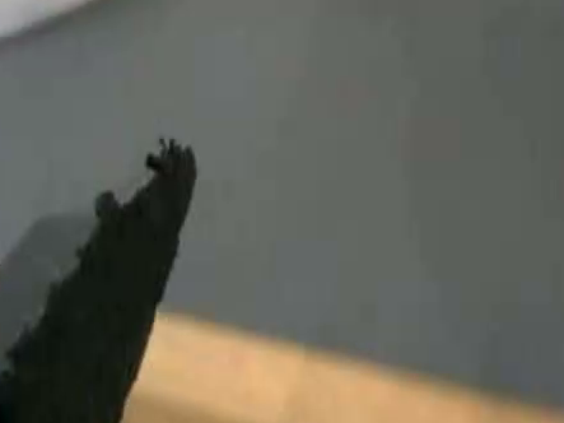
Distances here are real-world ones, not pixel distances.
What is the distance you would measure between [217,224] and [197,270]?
2.2cm

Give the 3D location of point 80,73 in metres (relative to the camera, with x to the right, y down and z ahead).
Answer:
(-0.119, -0.064, 0.400)

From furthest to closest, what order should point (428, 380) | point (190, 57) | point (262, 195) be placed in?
1. point (190, 57)
2. point (262, 195)
3. point (428, 380)

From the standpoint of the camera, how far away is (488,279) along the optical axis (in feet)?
0.744

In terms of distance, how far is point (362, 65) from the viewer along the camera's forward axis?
342 mm

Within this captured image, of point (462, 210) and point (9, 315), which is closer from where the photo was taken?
point (9, 315)

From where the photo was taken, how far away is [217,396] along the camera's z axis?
0.760 ft

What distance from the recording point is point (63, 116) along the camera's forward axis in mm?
372

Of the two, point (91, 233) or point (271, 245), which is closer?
point (91, 233)

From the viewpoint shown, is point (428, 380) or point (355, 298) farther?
point (355, 298)

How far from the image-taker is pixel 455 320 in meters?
0.220

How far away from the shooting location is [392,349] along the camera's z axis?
220 mm

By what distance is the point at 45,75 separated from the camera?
40.6cm

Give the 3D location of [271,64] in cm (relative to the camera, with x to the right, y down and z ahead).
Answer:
(-0.5, -6.4, 36.1)

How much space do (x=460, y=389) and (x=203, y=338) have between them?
0.327 feet

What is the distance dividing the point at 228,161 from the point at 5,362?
0.767 ft

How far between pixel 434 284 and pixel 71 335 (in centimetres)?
16.5

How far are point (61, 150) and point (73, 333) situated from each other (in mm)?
273

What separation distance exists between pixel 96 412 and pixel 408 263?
0.541ft

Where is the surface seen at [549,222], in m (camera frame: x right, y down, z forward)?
(0.108, 0.004, 0.237)

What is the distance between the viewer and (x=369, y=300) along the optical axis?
0.778 ft

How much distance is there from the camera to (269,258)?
0.265 metres

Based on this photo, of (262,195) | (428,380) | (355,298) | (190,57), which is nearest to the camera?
(428,380)
